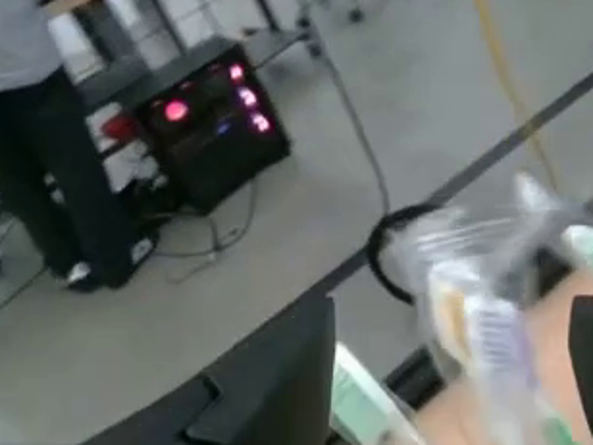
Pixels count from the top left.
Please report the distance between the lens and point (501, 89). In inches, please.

86.4 in

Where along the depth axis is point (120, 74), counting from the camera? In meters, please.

2.313 m

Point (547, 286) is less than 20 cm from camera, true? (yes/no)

No

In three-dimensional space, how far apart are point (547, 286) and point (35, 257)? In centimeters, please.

260.5 cm

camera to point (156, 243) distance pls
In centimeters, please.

236.7 cm

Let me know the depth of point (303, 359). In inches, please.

3.3 in

